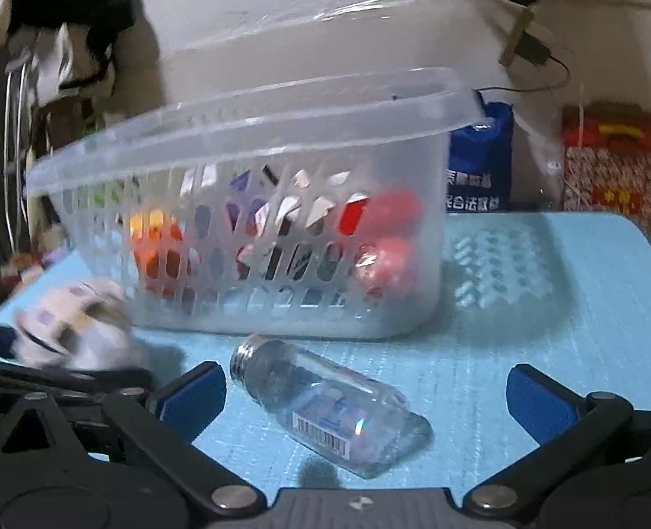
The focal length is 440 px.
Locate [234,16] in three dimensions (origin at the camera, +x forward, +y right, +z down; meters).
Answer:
(0.973, -0.242, -0.619)

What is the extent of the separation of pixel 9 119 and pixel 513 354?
1836 mm

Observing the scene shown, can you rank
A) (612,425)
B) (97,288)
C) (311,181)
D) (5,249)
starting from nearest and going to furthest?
(612,425), (311,181), (97,288), (5,249)

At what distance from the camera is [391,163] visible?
0.184 m

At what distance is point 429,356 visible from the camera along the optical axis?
0.223 metres

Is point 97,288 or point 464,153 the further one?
point 464,153

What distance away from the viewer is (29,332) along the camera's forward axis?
187 mm

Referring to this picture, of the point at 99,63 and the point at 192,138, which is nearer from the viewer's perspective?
the point at 192,138

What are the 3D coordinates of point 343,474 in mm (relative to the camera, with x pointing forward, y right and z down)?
(168, 6, 86)

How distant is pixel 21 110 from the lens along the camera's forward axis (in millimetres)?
1300

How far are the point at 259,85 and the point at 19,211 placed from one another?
1077mm

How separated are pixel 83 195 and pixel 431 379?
0.719ft

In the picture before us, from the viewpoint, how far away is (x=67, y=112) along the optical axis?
49.63 inches

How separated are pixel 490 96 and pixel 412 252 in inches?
31.90

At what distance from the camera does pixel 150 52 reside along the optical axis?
1.097 m

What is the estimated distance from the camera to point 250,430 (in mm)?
199

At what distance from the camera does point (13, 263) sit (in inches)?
48.84

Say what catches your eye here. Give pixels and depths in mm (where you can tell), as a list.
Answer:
- blue table (580, 329): 214 mm
- bottle (327, 409)
